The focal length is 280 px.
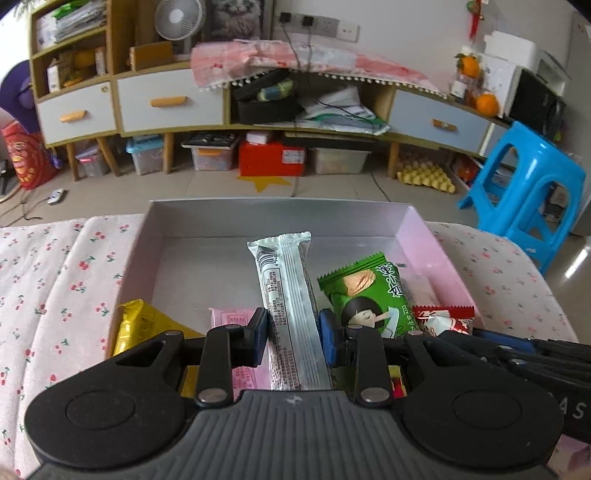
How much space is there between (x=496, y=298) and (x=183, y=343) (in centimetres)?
30.1

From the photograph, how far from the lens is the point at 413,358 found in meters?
0.078

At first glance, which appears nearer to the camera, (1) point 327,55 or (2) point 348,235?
(2) point 348,235

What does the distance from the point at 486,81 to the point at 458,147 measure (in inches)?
14.04

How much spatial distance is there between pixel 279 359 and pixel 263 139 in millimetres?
848

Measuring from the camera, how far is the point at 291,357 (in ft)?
0.413

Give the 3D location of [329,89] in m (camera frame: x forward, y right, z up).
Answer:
(0.820, 0.125, 0.553)

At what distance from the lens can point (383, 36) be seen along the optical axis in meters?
0.805

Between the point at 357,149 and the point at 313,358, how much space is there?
902mm

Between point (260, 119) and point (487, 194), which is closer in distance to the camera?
point (260, 119)

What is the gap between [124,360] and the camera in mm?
70

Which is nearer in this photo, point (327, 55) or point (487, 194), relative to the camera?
point (327, 55)

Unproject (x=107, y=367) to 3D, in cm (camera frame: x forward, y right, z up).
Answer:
(6.1, -5.3, -3.4)

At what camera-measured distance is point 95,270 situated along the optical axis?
0.203 m

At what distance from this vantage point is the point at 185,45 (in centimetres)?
70.2

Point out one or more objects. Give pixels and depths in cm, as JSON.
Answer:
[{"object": "yellow packet", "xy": [142, 329], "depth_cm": 12.8}, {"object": "long silver snack bar", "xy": [286, 292], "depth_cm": 15.0}, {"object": "floor", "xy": [332, 187], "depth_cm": 93.2}, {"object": "pink box", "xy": [430, 251], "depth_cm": 22.7}, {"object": "blue plastic stool", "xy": [525, 188], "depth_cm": 58.1}, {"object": "green packet", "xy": [369, 292], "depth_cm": 17.0}]

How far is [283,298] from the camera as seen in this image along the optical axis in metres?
0.148

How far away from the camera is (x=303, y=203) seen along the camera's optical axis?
23.7cm
